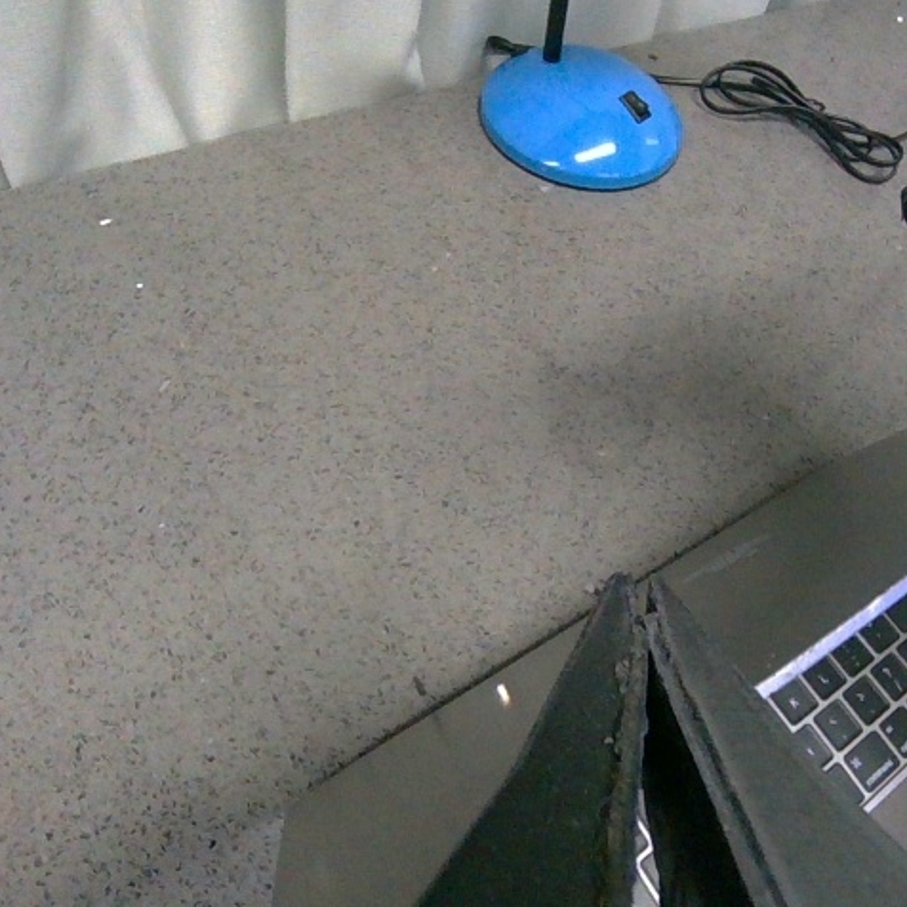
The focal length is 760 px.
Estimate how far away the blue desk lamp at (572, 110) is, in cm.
53.5
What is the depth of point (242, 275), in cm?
40.8
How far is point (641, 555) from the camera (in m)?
0.358
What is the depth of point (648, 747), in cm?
8.4
